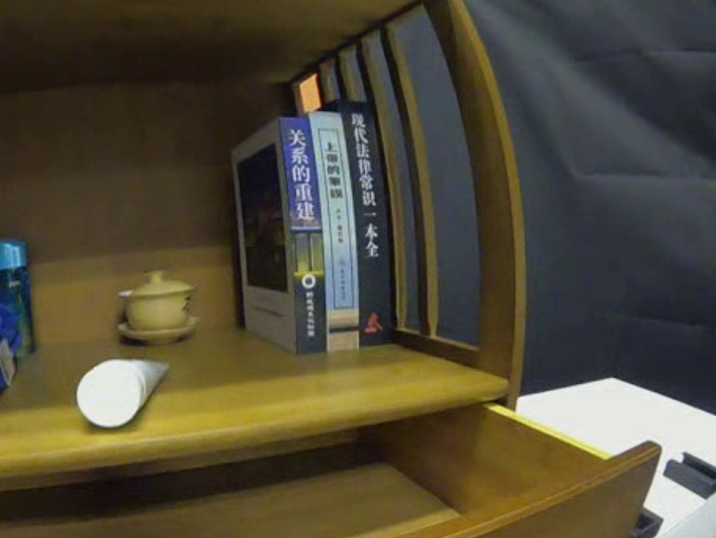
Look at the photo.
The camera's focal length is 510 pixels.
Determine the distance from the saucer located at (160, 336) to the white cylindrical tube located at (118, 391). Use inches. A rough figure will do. 10 inches
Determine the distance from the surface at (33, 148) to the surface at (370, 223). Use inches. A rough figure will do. 17 inches
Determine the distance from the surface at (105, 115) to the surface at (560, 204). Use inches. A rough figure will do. 51 inches
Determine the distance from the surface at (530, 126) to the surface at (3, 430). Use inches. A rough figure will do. 67 inches
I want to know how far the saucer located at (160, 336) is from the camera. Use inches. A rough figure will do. 20 inches
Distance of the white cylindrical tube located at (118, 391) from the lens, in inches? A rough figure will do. 10 inches
